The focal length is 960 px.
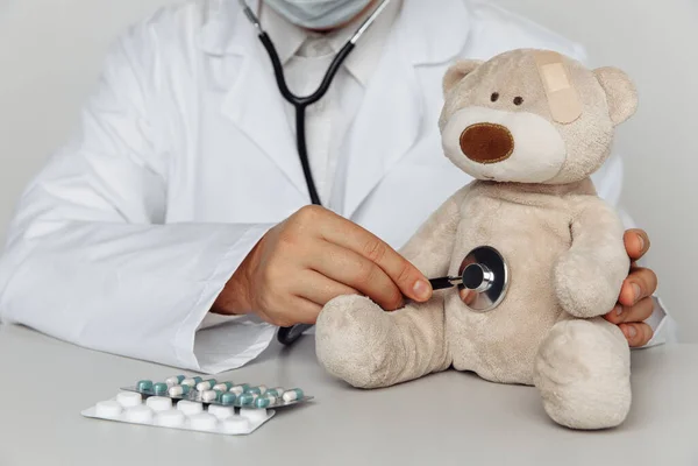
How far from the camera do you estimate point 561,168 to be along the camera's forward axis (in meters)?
0.78

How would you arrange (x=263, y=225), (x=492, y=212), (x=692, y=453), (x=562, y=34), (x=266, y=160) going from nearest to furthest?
(x=692, y=453) < (x=492, y=212) < (x=263, y=225) < (x=266, y=160) < (x=562, y=34)

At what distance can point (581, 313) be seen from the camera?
75cm

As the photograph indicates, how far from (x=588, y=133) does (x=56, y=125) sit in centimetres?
125

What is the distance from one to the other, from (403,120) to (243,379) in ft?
1.62

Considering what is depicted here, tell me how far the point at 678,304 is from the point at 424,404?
98 cm

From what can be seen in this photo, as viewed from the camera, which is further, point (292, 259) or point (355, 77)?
point (355, 77)

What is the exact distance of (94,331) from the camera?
40.9 inches

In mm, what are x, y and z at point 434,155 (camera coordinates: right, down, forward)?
(113, -103, 1276)

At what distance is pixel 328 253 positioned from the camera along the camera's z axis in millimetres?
892

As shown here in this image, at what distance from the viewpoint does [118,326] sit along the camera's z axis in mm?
1024

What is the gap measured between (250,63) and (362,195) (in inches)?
9.9

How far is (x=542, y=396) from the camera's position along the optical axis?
0.74 m

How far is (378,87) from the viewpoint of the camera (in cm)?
128

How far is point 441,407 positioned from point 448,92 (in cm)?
28

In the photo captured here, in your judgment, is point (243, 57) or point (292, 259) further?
point (243, 57)

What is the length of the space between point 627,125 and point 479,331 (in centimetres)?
91

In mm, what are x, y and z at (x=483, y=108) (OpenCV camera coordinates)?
(111, -102, 792)

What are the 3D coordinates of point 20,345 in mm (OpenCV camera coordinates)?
(-359, 123, 1051)

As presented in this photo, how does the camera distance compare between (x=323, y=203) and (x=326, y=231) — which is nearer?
(x=326, y=231)

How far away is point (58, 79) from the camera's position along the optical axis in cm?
178

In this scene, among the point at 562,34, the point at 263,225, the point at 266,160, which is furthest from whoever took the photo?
the point at 562,34

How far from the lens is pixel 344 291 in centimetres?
88
